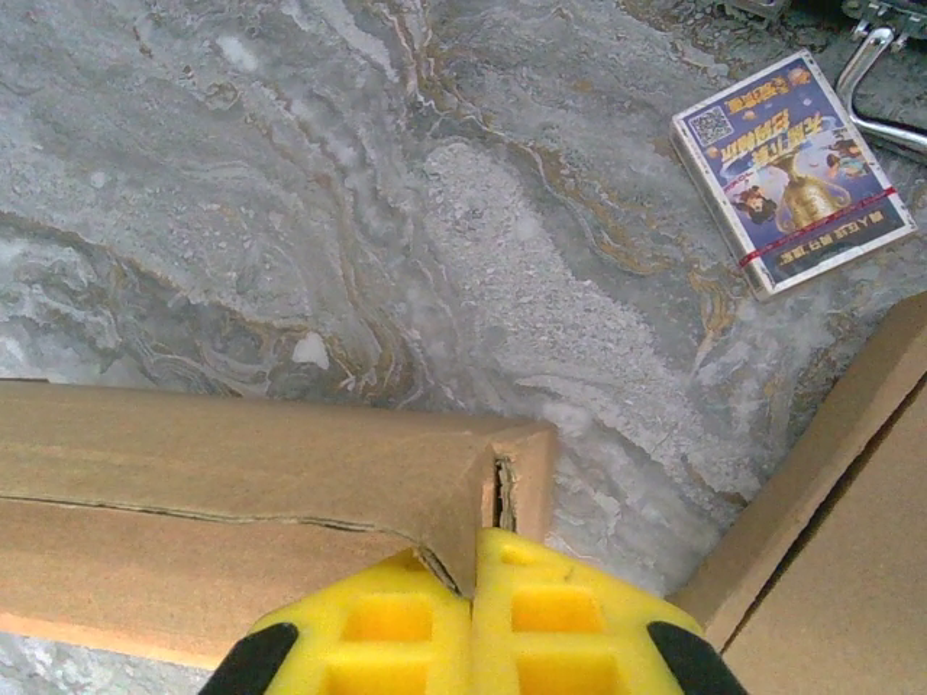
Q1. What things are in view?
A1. Cardboard boxes, a small colourful pack, yellow gripper fingers, a metal object, a marbled surface

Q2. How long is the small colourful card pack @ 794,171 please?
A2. 8.8 cm

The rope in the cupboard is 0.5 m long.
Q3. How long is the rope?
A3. 0.5 m

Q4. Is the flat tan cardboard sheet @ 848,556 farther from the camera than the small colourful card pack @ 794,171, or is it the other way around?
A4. the small colourful card pack

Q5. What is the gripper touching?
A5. The corner of a cardboard box

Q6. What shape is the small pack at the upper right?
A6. It is a flat rectangular box.

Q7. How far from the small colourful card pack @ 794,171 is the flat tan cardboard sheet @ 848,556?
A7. 14.9 cm

